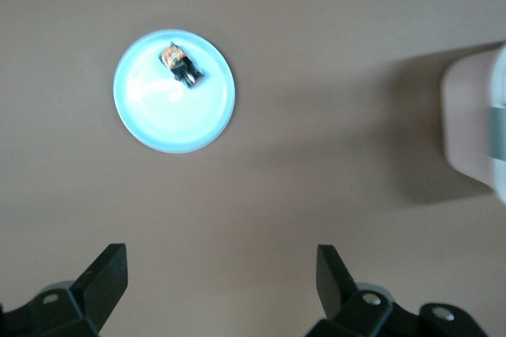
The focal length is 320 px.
(1) Estimate the straight-line distance from the gripper tips to the light blue plate at (171,116). In centimeters, please. Answer in JSON.
Solution: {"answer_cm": 37.6}
